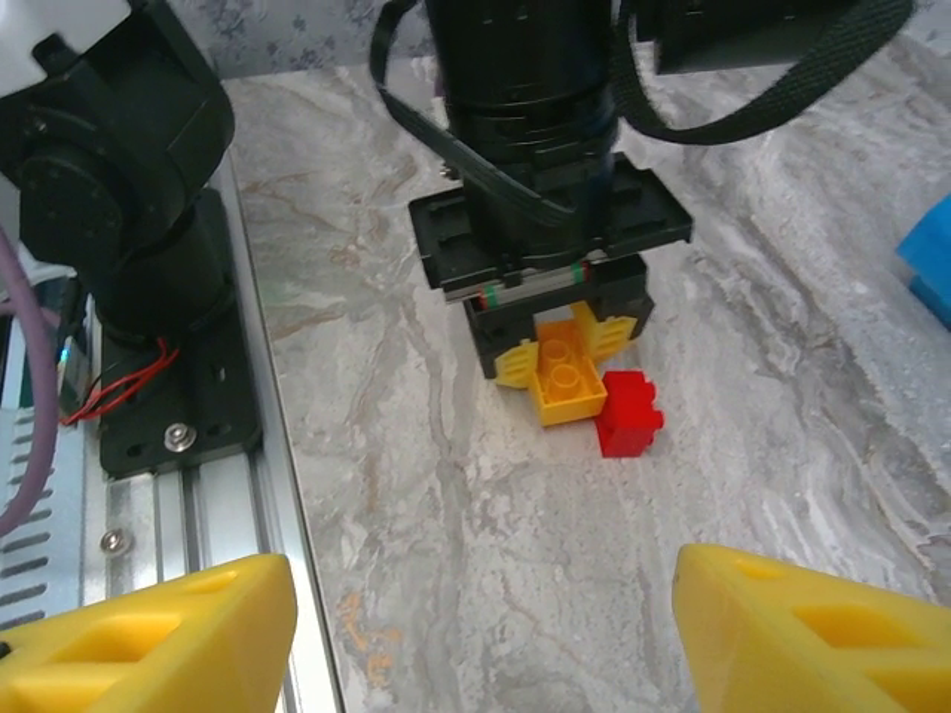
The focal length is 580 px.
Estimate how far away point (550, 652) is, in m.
0.23
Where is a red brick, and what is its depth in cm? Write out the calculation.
Position in the image: (627, 413)
Edges: (625, 370), (632, 456)
Apparent span = sqrt((632 - 625)**2 + (456 - 370)**2) = 86 px
Actual span ~ 4.2 cm
Depth = focal length * actual span / apparent span = 580 * 4.2 / 86 = 28.3 cm
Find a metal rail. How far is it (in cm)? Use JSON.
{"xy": [149, 520], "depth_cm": 25.4}
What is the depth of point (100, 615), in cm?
7.1
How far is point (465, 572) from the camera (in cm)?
24.9
